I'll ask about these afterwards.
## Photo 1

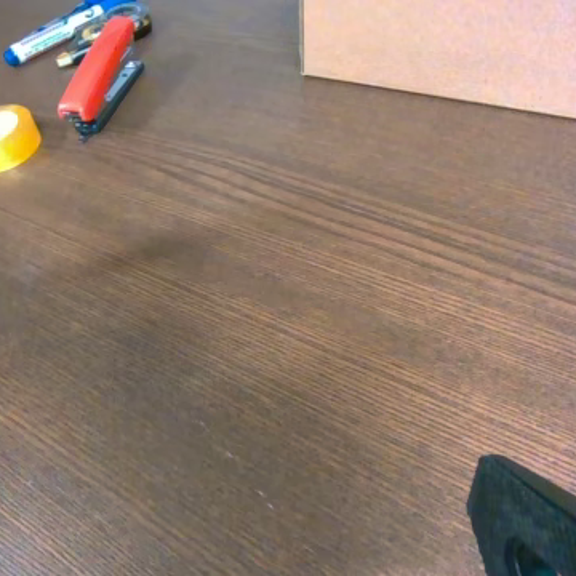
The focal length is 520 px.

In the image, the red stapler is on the left.
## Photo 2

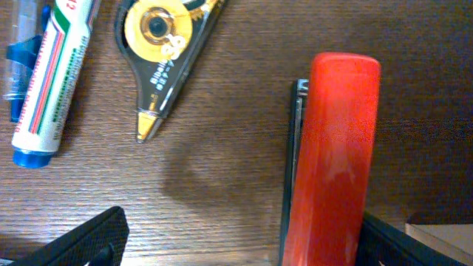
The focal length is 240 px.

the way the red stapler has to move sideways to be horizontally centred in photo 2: left.
